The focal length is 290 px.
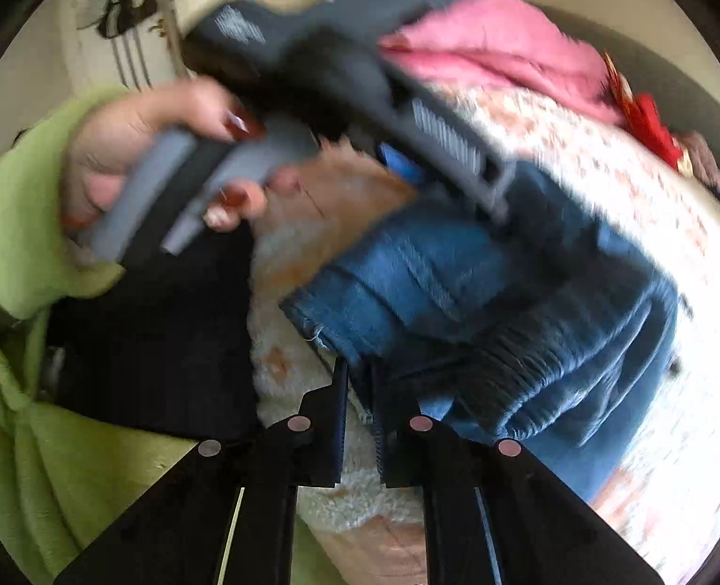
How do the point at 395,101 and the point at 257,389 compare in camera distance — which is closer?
the point at 395,101

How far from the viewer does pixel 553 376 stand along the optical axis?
8.8 centimetres

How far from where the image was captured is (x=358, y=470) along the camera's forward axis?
0.402 ft

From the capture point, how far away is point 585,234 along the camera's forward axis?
0.366ft

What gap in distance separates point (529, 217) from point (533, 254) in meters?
0.02

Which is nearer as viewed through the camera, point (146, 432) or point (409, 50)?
point (146, 432)

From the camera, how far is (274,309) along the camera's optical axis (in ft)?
0.59

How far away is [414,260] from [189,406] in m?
0.15

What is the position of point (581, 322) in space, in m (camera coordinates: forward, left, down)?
(0.091, -0.089, 0.012)

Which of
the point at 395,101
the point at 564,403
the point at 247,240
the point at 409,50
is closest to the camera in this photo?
the point at 395,101

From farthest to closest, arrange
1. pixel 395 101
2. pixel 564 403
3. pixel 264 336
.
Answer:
pixel 264 336 → pixel 564 403 → pixel 395 101

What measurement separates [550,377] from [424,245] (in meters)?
0.08

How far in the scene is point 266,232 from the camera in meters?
0.21

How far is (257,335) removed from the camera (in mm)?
185

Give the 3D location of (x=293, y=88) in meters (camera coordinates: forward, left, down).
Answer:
(0.063, 0.018, -0.056)

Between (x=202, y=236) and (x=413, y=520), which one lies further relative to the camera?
(x=202, y=236)

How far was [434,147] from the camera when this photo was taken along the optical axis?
0.08 meters

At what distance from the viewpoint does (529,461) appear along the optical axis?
2.28 inches

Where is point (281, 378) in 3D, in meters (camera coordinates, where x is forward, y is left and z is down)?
(0.164, 0.047, 0.051)

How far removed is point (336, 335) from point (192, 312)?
0.386ft

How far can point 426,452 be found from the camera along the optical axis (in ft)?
0.22

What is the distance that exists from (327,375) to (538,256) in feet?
0.41

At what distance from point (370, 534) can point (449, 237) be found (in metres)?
0.15
